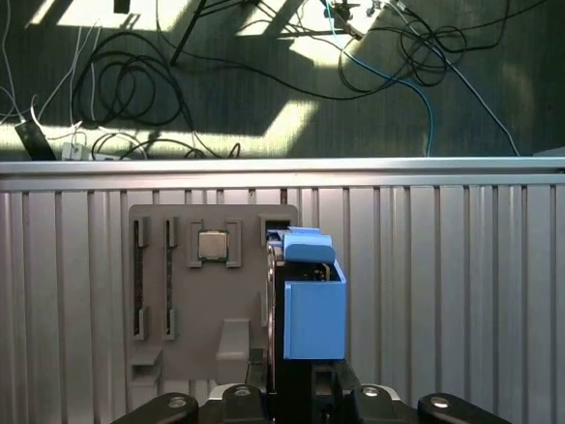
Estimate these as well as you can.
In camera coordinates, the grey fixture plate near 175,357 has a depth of 46.6 cm.
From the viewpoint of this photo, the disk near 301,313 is 11.6 cm away.
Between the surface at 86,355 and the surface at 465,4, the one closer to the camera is the surface at 86,355.
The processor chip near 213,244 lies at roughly 45.8 cm from the camera.
